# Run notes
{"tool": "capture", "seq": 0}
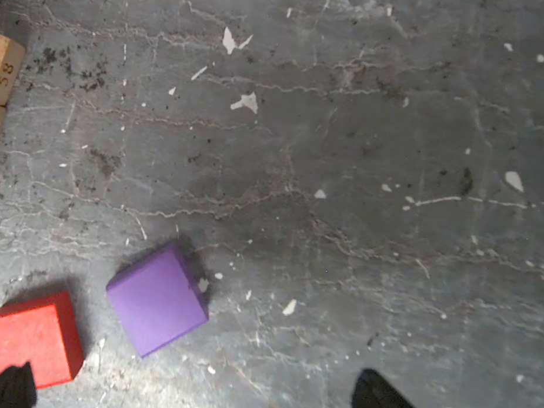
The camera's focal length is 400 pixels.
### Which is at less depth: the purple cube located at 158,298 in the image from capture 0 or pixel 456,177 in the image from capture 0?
purple cube located at 158,298 in the image from capture 0

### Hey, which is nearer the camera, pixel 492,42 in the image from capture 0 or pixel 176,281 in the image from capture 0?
pixel 176,281 in the image from capture 0

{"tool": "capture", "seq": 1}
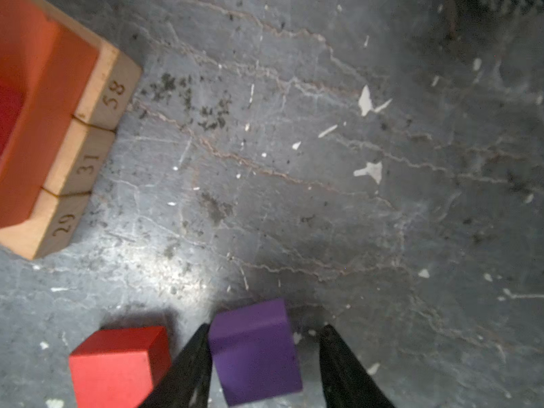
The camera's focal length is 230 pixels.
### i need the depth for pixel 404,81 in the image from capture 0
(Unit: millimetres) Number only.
170

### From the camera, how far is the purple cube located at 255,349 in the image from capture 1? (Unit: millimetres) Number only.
83

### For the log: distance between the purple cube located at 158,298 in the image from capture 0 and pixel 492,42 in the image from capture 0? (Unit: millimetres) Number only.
163

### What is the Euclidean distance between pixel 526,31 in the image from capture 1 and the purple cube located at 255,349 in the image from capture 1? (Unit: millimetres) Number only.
146

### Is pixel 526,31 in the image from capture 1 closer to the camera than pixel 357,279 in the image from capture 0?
yep

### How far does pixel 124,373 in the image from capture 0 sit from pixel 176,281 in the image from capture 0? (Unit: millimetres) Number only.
49

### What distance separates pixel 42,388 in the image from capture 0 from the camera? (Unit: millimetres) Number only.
144

